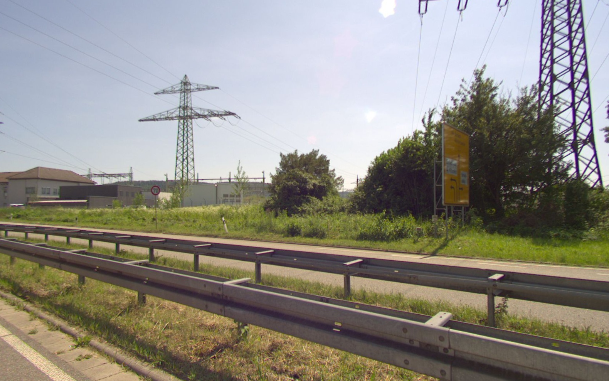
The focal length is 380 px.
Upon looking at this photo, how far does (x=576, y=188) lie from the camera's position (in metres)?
20.5

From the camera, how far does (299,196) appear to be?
1269 inches

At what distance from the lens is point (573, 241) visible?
16.9m

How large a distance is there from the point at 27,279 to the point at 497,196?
24.2 m

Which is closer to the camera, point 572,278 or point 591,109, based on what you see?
point 572,278

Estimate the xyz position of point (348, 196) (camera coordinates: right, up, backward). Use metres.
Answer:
(3.23, -0.44, -28.74)

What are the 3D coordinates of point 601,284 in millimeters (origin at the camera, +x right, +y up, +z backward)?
(6517, -2001, -8756)

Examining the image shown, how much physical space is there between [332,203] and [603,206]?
15.8 m

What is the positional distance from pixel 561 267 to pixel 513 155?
10654mm

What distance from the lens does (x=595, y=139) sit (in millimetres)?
25666

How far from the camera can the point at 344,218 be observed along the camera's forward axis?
23995mm

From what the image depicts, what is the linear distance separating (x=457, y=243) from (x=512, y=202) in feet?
32.8

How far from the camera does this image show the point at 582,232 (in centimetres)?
1816

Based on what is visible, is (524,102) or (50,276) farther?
(524,102)

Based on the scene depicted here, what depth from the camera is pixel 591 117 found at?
85.4 feet

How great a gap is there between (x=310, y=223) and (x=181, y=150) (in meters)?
48.7

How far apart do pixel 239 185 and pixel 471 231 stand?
24.2 metres

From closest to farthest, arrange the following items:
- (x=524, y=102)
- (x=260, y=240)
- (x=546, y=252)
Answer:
(x=546, y=252)
(x=260, y=240)
(x=524, y=102)

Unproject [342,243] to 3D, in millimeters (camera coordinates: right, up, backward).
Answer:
(1769, -2400, -17959)

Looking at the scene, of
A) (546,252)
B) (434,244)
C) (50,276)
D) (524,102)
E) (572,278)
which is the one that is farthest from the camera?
(524,102)

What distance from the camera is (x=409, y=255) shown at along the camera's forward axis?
587 inches

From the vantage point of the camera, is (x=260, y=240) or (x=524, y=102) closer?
(x=260, y=240)

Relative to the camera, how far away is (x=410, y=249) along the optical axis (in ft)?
51.3
